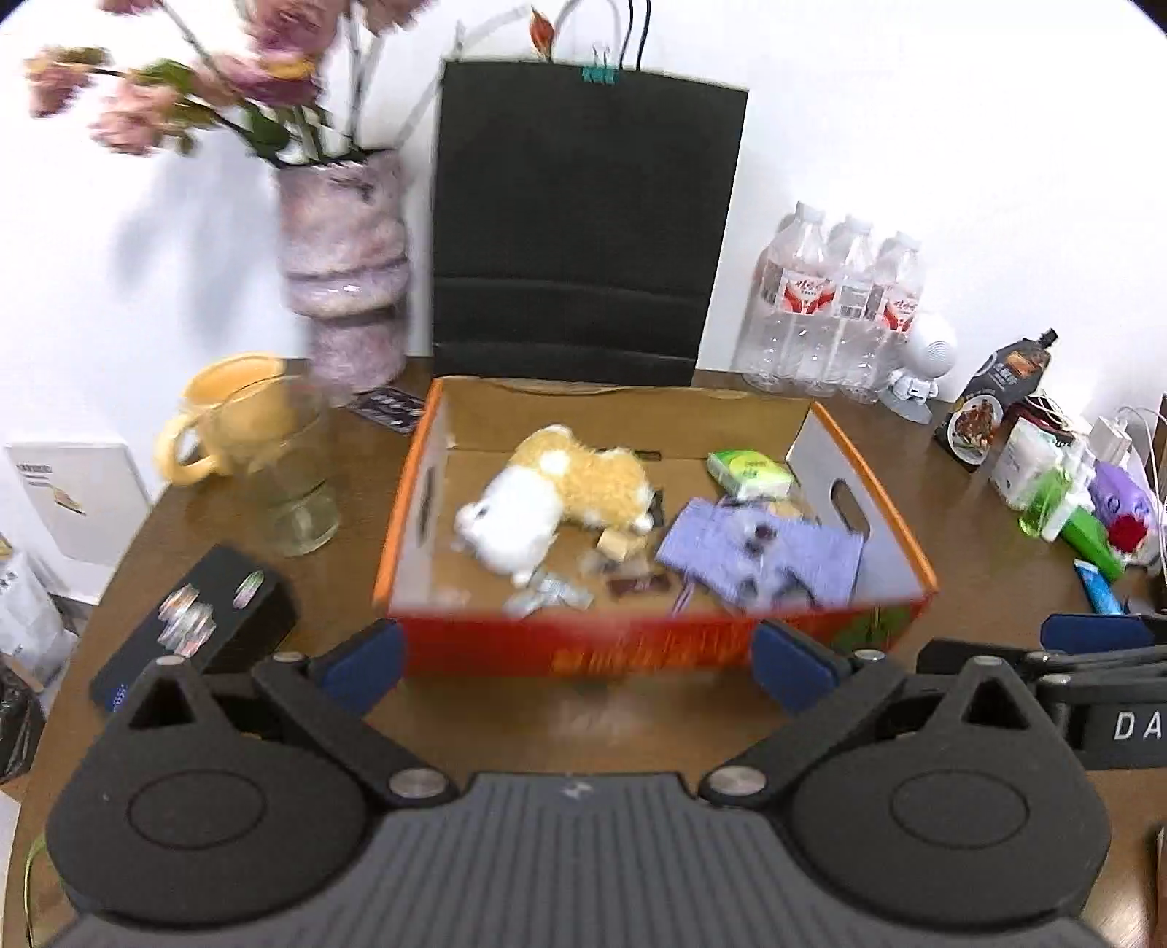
Once the picture is given a quarter turn to the left, is the tan-and-white plush toy at (562,496) positioned lower or higher than the green tissue pack at (752,475)?
Answer:
Lower
If a vertical line swept across the image from right to left, which would it hit last: the tan-and-white plush toy at (562,496) or the green tissue pack at (752,475)?
Answer:
The tan-and-white plush toy
